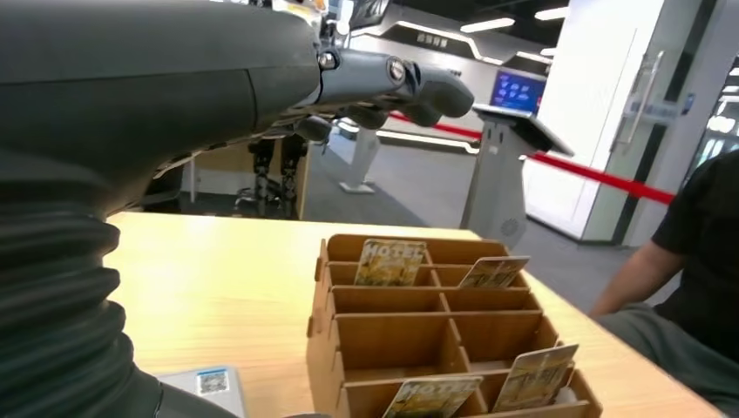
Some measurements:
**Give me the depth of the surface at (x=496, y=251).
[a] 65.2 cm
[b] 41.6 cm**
b

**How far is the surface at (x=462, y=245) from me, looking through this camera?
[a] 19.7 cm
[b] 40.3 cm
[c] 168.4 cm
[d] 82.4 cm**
b

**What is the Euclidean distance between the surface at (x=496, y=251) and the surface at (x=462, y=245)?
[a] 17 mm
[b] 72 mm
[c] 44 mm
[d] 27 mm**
c

